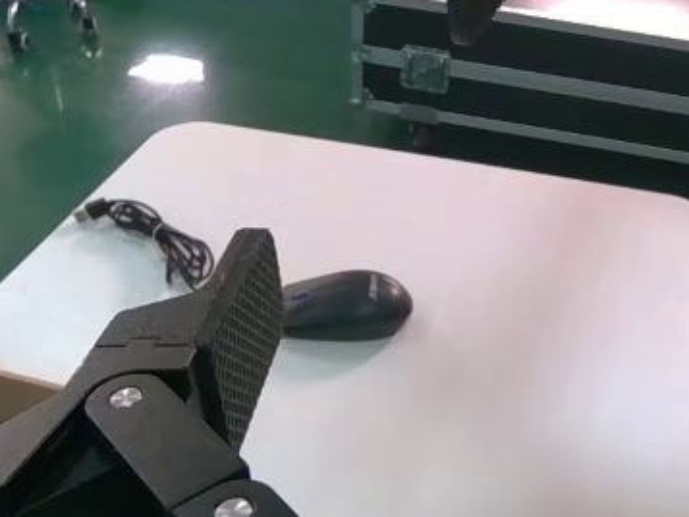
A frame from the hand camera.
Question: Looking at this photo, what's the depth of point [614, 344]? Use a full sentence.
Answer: From the viewpoint of this photo, point [614, 344] is 648 mm away.

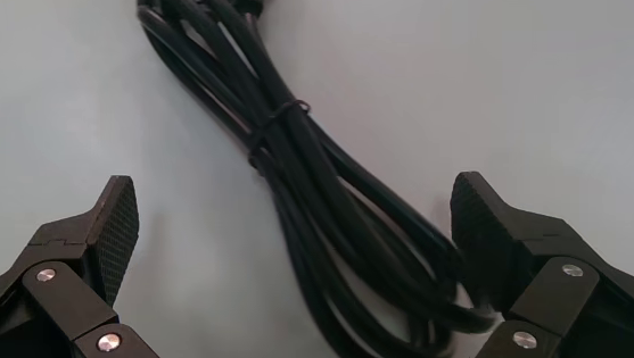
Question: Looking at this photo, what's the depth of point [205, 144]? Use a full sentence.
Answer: From the viewpoint of this photo, point [205, 144] is 200 mm away.

